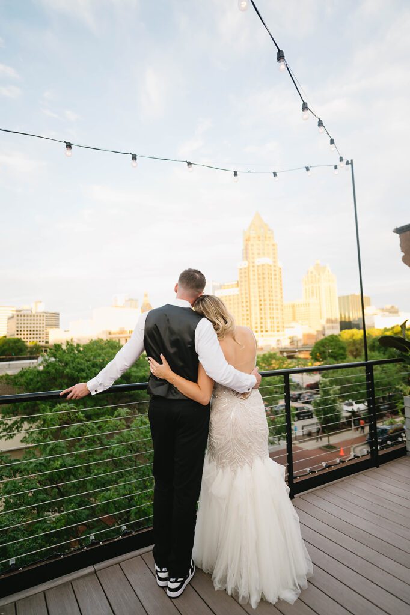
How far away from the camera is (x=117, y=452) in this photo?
32.2 ft

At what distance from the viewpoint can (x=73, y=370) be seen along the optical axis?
15594 millimetres

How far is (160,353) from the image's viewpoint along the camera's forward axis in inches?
61.5

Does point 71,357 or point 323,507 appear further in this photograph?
point 71,357

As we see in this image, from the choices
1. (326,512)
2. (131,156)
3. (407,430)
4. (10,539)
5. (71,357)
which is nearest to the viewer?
(326,512)

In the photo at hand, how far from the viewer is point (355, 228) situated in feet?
22.8

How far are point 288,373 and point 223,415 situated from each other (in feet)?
3.30

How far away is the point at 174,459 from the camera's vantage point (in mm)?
1589

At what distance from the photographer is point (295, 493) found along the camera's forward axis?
2.59m

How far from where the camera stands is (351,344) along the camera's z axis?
1833 inches

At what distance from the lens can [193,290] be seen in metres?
1.63

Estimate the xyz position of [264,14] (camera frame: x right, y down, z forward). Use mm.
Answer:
(425, -2101, 2451)

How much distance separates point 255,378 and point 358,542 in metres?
1.23

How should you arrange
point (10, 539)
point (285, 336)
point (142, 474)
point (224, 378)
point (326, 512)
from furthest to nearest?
point (285, 336) → point (142, 474) → point (10, 539) → point (326, 512) → point (224, 378)

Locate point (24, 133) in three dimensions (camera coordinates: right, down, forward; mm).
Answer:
(-2053, -1984, 3898)

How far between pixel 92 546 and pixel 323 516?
1.46 meters

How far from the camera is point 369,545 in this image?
1943mm

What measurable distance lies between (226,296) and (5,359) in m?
44.1

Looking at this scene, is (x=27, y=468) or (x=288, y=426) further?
(x=27, y=468)

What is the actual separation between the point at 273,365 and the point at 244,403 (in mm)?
32191

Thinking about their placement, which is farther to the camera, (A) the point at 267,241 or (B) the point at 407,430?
(A) the point at 267,241

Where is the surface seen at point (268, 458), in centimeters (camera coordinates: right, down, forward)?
(32, 76, 173)

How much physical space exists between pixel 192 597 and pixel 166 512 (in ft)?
1.28
